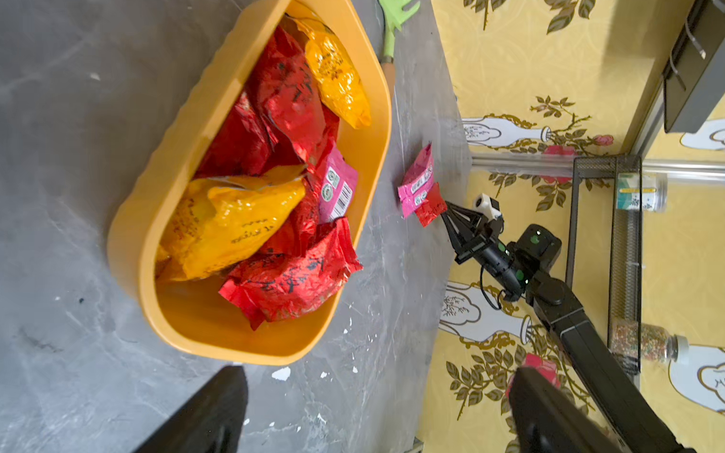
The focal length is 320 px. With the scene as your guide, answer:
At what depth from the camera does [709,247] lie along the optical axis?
2.277 feet

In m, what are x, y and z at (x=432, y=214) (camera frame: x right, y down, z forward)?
(0.124, -0.022, 0.565)

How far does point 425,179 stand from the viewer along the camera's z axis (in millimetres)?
507

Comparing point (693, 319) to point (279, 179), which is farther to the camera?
point (693, 319)

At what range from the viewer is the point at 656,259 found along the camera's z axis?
0.726 metres

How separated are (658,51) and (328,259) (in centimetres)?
69.4

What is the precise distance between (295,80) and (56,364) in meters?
0.188

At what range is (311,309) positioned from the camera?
25.4cm

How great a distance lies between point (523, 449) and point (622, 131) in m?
0.894

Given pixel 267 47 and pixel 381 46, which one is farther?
pixel 381 46

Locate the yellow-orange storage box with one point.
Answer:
(189, 124)

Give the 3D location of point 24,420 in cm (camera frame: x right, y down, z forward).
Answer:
(-16.7, 8.9, 17.0)

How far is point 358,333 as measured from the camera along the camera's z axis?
1.505 feet

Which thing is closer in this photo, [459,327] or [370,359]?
[370,359]

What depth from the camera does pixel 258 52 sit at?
0.174 meters

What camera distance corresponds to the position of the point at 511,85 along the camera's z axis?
0.698 meters

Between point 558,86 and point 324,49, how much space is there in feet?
2.146

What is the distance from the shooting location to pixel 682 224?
2.382 ft
